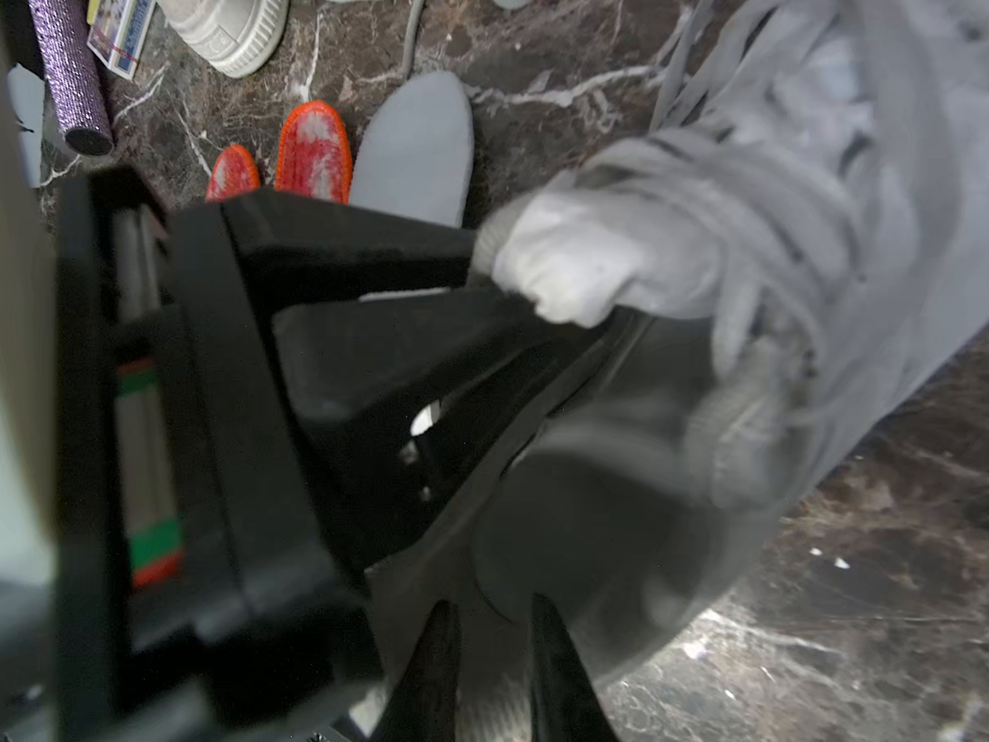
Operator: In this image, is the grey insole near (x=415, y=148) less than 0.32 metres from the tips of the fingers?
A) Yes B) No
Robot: A
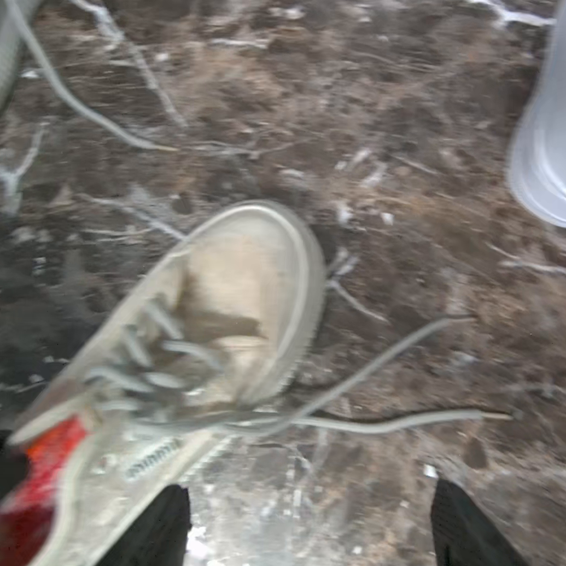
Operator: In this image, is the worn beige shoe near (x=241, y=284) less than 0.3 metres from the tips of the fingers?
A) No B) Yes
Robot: B
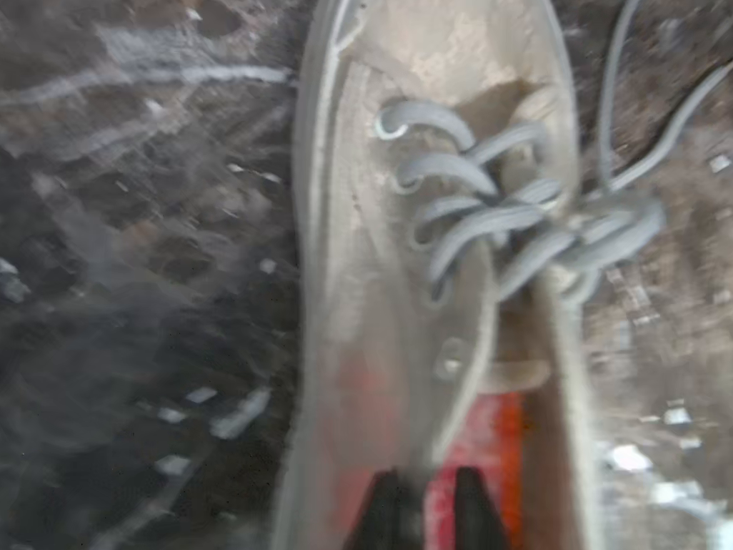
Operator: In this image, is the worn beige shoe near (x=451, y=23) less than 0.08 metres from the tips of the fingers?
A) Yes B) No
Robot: B
